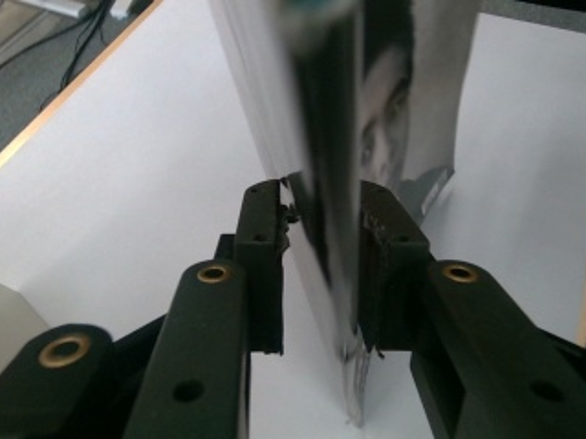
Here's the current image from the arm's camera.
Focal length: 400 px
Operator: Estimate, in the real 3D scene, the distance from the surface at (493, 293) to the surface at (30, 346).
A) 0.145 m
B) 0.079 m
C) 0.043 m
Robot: B) 0.079 m
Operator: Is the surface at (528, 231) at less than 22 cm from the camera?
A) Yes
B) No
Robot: B) No
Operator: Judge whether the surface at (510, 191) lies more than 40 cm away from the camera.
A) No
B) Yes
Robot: A) No
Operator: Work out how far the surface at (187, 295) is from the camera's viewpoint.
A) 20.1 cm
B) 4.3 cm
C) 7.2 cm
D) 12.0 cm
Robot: C) 7.2 cm
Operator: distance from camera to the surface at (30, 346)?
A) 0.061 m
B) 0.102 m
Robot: A) 0.061 m
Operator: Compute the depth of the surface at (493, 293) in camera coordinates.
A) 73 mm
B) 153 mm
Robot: A) 73 mm
